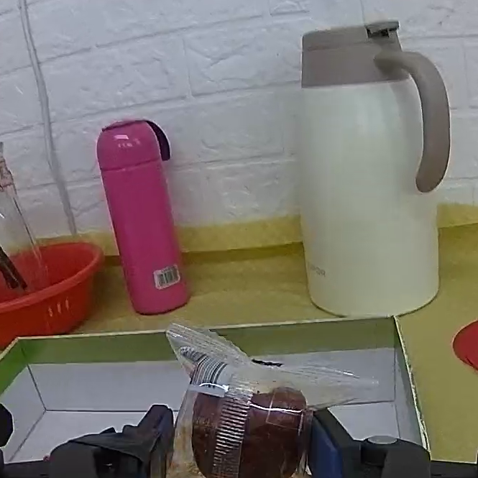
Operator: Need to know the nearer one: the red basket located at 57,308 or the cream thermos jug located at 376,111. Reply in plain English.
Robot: Between the red basket located at 57,308 and the cream thermos jug located at 376,111, the lens is nearest to the cream thermos jug.
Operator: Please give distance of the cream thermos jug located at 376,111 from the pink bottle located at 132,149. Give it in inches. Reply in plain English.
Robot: Measured in 3D, the distance from the cream thermos jug located at 376,111 to the pink bottle located at 132,149 is 9.0 inches.
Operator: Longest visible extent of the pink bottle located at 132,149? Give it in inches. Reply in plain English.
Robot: At full length, the pink bottle located at 132,149 measures close to 7.7 inches.
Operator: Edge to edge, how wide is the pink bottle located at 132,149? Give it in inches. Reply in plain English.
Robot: Side to side, the width of the pink bottle located at 132,149 is about 2.4 inches.
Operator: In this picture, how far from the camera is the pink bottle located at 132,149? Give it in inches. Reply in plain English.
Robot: The pink bottle located at 132,149 lies at roughly 19.4 inches from the camera.
